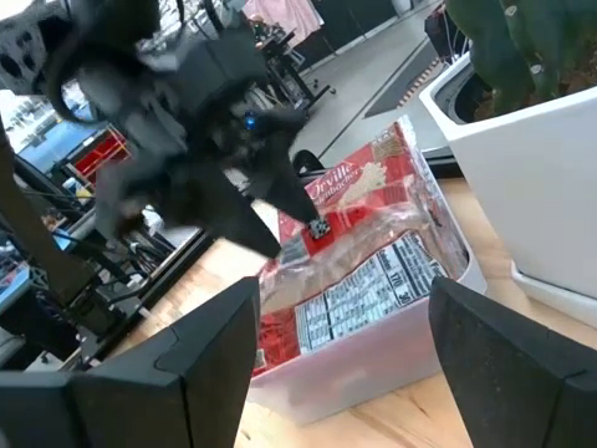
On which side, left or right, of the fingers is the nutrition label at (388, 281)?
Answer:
right
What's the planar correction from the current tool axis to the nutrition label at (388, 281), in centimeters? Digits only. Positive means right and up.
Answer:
3.8, -6.4
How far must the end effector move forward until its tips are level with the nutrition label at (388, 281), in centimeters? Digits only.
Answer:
12.7
